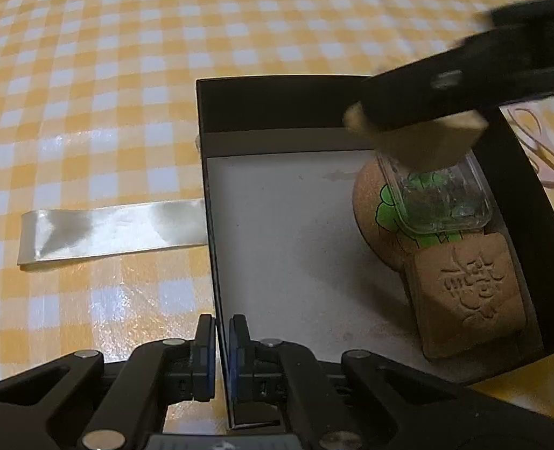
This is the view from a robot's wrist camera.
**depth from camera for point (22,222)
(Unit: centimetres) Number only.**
20.7

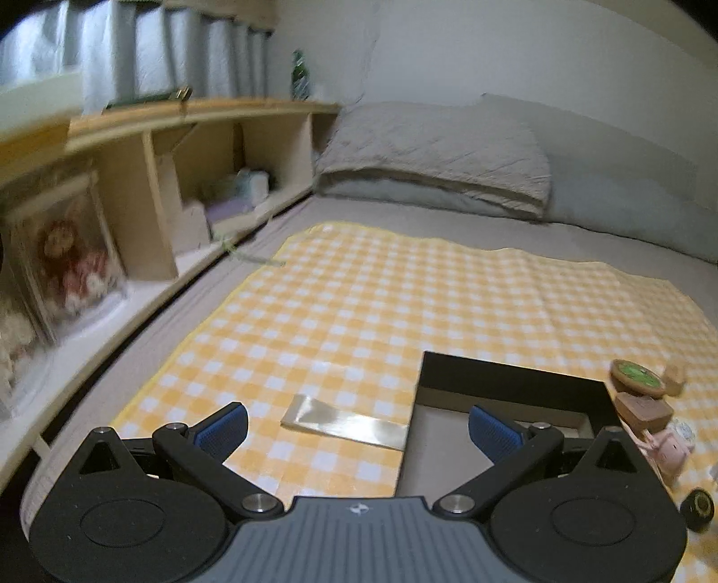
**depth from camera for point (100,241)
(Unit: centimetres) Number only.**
37.9

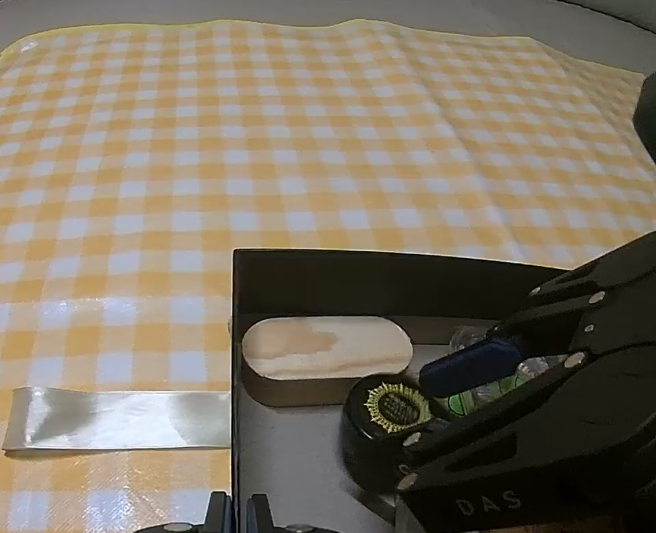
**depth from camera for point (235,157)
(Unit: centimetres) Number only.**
39.4

